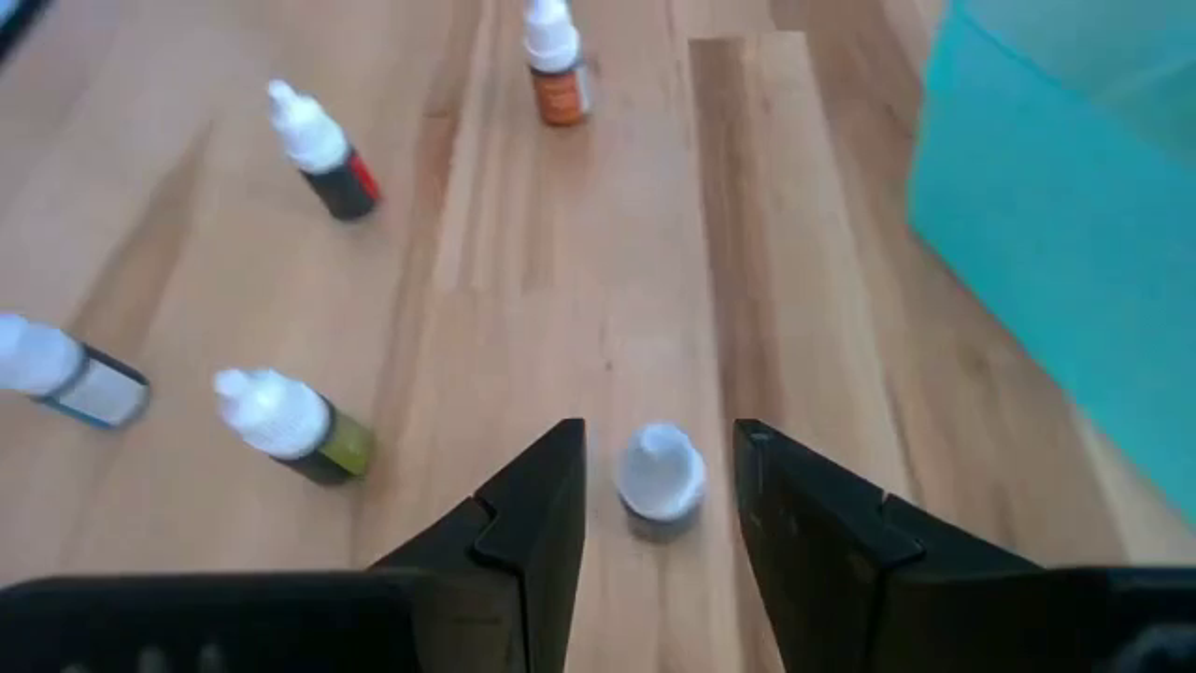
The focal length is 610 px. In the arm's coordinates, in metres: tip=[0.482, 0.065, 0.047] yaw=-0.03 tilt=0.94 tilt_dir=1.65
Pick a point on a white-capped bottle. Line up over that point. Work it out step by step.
White-capped bottle: at (658, 473)
Spot straight below the gripper: (672, 485)
Offset right in the picture ≈ -0.002 m
Offset up in the picture ≈ 0.002 m
Picture right, in the arm's axes = (cos(yaw), sin(yaw)) = (cos(-0.03), sin(-0.03)) = (1.000, -0.030)
Picture up, in the arm's axes = (-sin(yaw), cos(yaw)) = (0.030, 1.000)
Move = offset right × picture right + offset up × picture up = -0.002 × (1.000, -0.030) + 0.002 × (0.030, 1.000) = (-0.002, 0.002) m
New position = tip + move = (0.482, 0.065) + (-0.002, 0.002) = (0.480, 0.067) m
Length of the move = √((-0.002)² + 0.002²) = 0.003 m
Lined up before the move (within 0.02 m)? 0.003 < 0.02, so yes
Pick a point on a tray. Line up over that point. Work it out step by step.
Tray: at (1047, 208)
Spot straight below the gripper: (672, 485)
Offset right in the picture ≈ 0.087 m
Offset up in the picture ≈ 0.054 m
Picture right, in the arm's axes = (cos(yaw), sin(yaw)) = (cos(-0.03), sin(-0.03)) = (1.000, -0.030)
Picture up, in the arm's axes = (-sin(yaw), cos(yaw)) = (0.030, 1.000)
Move = offset right × picture right + offset up × picture up = 0.087 × (1.000, -0.030) + 0.054 × (0.030, 1.000) = (0.089, 0.051) m
New position = tip + move = (0.482, 0.065) + (0.089, 0.051) = (0.571, 0.116) m
Length of the move = √(0.089² + 0.051²) = 0.103 m
Lined up before the move (within 0.02 m)? 0.103 ≥ 0.02, so no
